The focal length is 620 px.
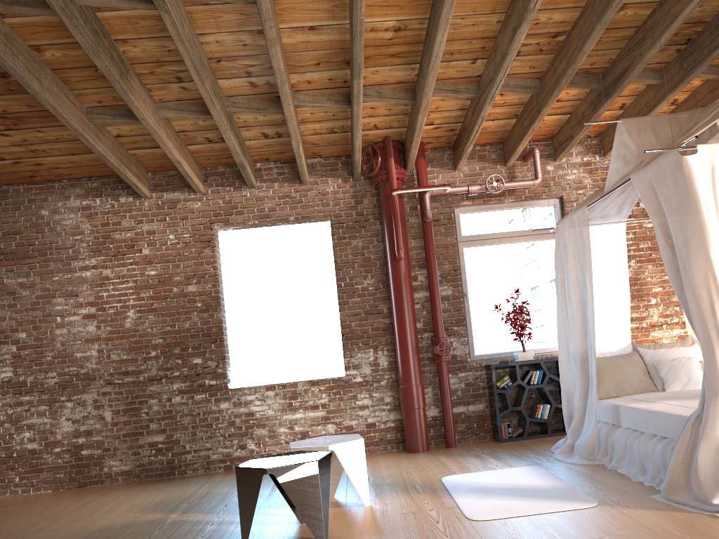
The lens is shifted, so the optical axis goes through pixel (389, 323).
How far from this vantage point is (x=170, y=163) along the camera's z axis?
6.69m

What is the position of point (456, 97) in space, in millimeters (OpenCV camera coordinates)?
(596, -2060, 5646)

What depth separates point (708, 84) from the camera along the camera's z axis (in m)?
6.08

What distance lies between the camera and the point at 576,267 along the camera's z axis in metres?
5.36

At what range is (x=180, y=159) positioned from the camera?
598cm

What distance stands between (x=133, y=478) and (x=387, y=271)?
140 inches

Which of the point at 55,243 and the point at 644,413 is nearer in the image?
the point at 644,413

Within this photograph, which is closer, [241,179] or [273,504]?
[273,504]

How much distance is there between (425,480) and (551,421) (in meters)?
2.42

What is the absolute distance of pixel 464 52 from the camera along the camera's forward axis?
201 inches

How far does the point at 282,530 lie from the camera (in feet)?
13.3

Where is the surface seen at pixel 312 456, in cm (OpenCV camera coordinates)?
(-49, 84, 389)

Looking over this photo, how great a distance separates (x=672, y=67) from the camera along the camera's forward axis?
563cm

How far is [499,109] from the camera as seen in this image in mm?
6268

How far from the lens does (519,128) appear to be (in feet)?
21.2

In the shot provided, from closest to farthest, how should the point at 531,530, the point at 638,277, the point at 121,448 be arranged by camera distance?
the point at 531,530, the point at 121,448, the point at 638,277

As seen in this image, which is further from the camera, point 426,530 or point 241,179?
point 241,179

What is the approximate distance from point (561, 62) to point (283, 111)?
2.43 m

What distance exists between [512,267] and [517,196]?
32.2 inches

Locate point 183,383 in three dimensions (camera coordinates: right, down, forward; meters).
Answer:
(-2.26, 0.66, 6.79)

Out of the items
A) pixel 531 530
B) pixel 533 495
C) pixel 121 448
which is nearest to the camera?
pixel 531 530

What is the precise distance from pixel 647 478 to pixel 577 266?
191cm

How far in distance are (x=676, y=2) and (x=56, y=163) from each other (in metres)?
5.87
